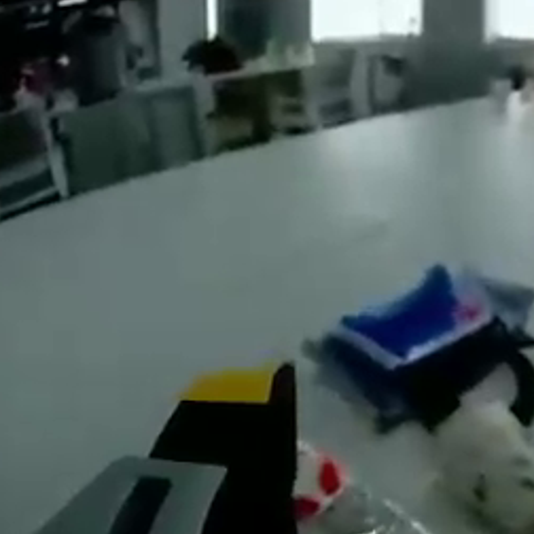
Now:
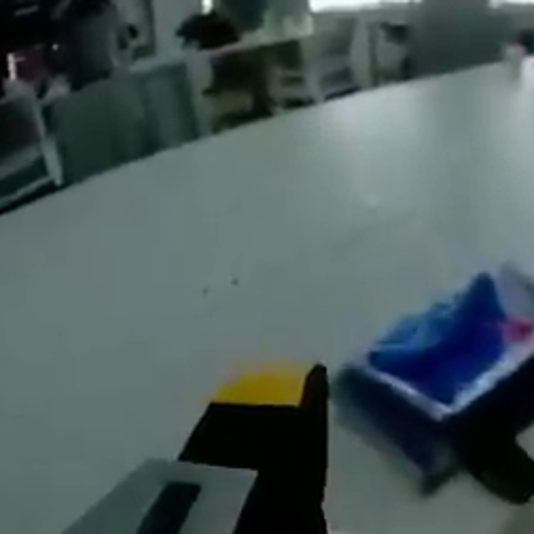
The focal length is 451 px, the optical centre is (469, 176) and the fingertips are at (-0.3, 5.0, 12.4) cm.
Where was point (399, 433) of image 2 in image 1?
[362, 384]
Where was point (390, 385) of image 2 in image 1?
[356, 342]
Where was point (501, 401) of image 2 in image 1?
[446, 362]
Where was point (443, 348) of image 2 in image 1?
[402, 317]
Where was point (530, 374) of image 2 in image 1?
[473, 345]
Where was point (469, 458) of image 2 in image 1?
[419, 410]
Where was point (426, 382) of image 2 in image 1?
[385, 340]
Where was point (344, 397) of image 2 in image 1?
[326, 357]
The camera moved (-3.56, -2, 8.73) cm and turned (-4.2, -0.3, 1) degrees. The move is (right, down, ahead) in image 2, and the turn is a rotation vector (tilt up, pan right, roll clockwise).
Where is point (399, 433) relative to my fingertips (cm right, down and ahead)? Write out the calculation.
In image 1: (362, 384)
Lens distortion: too large to triangulate
Estimated depth ≈ 25.2 cm
Right of the camera ≈ -4.5 cm
Down from the camera ≈ 16.4 cm
Offset = (right, down, depth) - fingertips = (-4.5, 16.4, 25.2) - (-0.3, 5.0, 12.4) = (-4.2, 11.4, 12.8) cm
Between the fingers? no
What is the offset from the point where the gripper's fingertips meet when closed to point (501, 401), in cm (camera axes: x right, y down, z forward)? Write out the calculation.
In image 1: (446, 362)
Lens distortion: too large to triangulate
Estimated depth ≈ 27.6 cm
Right of the camera ≈ 2.1 cm
Down from the camera ≈ 15.1 cm
Offset = (right, down, depth) - fingertips = (2.1, 15.1, 27.6) - (-0.3, 5.0, 12.4) = (2.4, 10.1, 15.2) cm
Between the fingers? no
